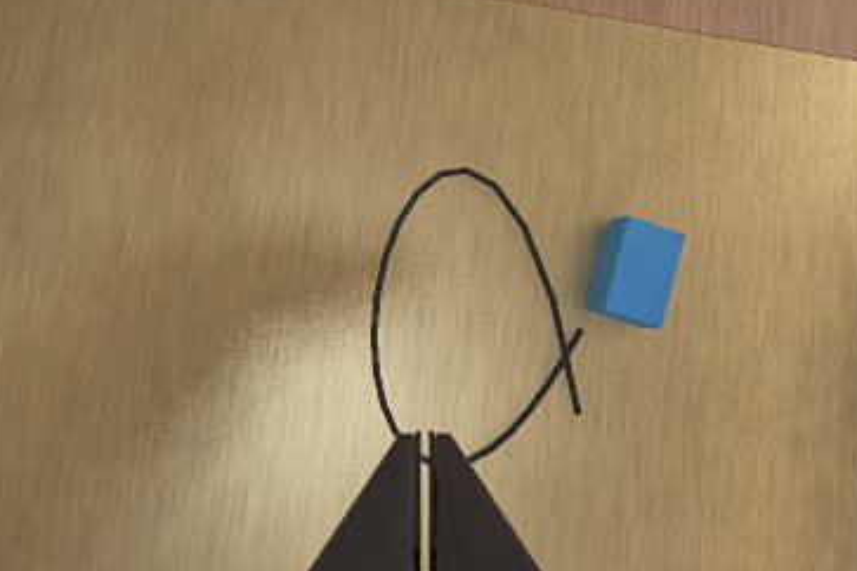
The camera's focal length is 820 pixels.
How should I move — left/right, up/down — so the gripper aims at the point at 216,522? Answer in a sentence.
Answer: The move is 10.3 centimeters left and 19.0 centimeters down.
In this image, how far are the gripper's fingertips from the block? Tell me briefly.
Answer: Close to 31.7 centimeters.
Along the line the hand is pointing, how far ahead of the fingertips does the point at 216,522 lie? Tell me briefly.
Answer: Around 23.4 centimeters to go.
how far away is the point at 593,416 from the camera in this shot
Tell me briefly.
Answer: 44.2 centimeters, roughly.
